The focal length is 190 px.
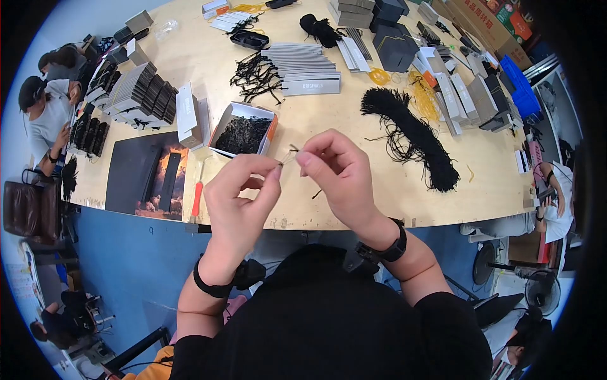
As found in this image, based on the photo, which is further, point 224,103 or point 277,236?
point 277,236

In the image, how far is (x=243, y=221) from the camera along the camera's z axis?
18.0 centimetres

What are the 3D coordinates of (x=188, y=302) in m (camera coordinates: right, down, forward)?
(-0.165, 0.181, 0.241)

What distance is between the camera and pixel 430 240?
3.622ft

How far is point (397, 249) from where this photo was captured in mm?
227

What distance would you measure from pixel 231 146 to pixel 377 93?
0.343 metres

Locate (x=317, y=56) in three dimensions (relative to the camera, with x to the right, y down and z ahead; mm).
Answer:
(61, -309, 373)

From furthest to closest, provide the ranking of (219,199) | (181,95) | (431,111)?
(431,111), (181,95), (219,199)

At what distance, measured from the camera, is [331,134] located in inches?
7.28

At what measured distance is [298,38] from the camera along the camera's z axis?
42.1 cm

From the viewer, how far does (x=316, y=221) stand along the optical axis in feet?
1.136

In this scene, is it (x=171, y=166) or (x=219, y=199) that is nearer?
(x=219, y=199)

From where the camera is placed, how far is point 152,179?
0.350 meters

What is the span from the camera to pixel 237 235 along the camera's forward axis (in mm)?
184

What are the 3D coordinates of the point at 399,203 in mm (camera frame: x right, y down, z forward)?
(218, 30, 349)

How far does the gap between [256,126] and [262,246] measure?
11.73 inches

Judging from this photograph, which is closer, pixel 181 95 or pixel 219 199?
pixel 219 199

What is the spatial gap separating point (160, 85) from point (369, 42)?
0.559 m

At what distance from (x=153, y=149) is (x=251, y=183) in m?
0.301

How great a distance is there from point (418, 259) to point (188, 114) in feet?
1.576

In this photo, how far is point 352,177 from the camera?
184mm

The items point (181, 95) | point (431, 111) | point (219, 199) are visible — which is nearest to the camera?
point (219, 199)

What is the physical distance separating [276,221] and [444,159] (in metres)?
0.411
